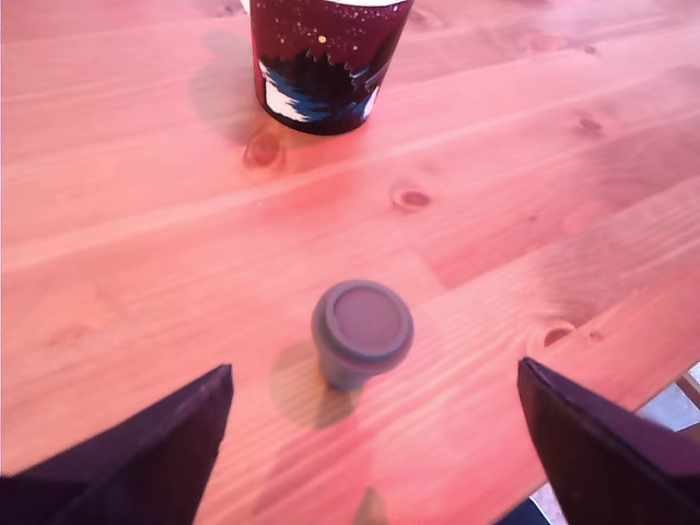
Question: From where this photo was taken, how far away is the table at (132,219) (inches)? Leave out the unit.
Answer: 8.7

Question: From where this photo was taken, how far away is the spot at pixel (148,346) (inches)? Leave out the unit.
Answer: 7.5

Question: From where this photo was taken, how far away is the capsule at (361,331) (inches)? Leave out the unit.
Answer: 6.5

